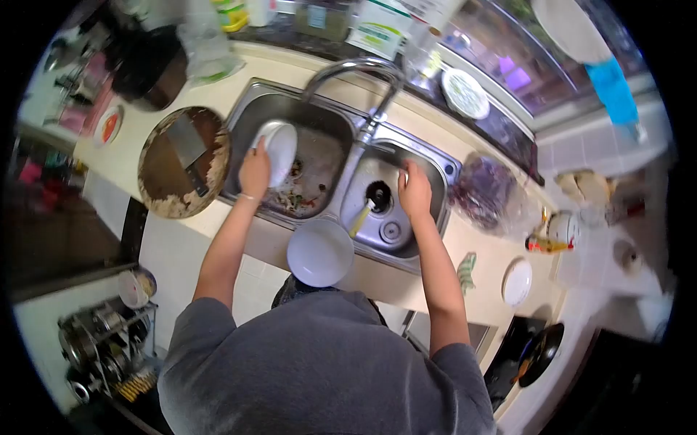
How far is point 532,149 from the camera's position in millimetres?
590

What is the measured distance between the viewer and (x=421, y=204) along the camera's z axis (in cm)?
45.2

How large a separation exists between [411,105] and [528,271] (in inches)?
32.04

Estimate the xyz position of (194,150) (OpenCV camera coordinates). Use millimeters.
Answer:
(-400, -189, 494)

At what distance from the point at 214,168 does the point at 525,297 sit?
1.271m

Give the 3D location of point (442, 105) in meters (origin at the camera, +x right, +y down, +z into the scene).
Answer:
(0.288, -0.327, 0.533)

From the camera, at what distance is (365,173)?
2.581 feet

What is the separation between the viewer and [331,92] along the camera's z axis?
594 millimetres

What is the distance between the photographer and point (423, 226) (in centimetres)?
43.6

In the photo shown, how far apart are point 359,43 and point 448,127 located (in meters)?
0.374

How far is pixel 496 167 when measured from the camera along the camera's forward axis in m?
0.585

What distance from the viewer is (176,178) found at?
1.599 feet

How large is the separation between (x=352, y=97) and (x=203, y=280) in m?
0.612

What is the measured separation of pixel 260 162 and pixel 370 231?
452 millimetres

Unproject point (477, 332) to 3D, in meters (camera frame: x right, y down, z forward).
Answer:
(0.623, 0.520, 0.786)

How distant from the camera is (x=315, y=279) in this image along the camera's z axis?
1.699 ft

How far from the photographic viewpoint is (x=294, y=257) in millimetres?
524
